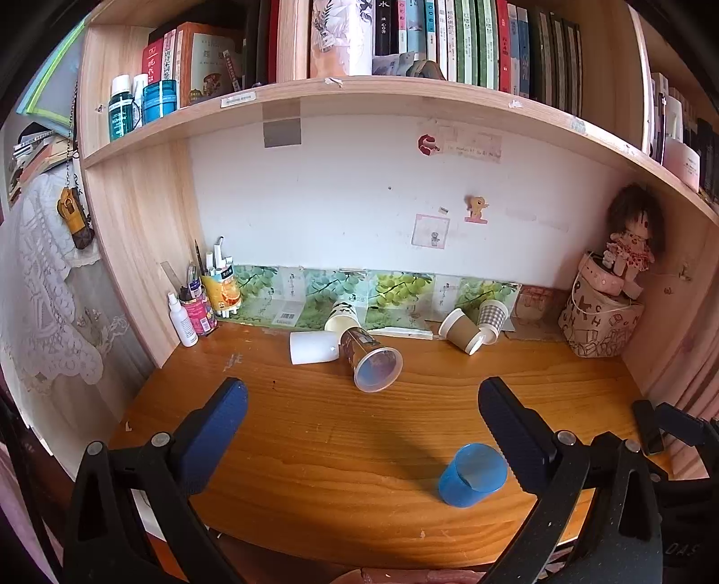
How far is pixel (377, 492) from where the picture was taken? Use centimeters. Digits only.
31.5
Work out how far pixel (280, 315) is from the camera's viewpoint. Use centimeters. Digits only.
64.4
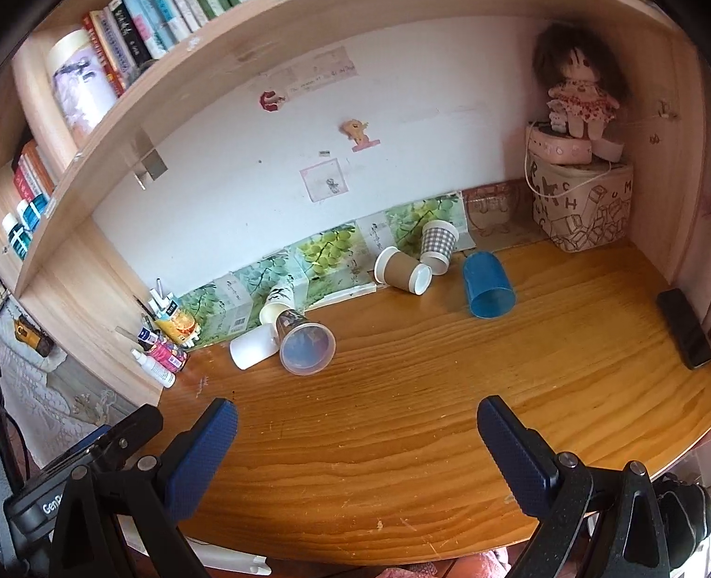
How far is pixel (387, 469) from where the picture was taken? Use centimeters. Digits only.
30.3
Work out how far pixel (457, 493) is from the camera's viewpoint. Use centimeters. Digits only.
25.1
